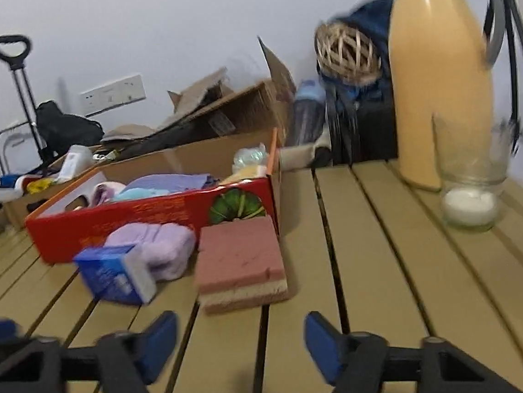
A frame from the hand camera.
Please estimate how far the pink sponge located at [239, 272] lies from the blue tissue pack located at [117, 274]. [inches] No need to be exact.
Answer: 4 inches
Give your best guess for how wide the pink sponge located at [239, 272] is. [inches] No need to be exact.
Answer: 3 inches
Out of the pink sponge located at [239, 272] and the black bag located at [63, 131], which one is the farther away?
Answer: The black bag
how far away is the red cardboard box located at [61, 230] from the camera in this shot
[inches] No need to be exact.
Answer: 15 inches
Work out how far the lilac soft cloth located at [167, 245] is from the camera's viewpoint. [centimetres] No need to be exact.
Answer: 32 centimetres
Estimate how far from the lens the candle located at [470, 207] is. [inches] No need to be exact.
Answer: 11 inches
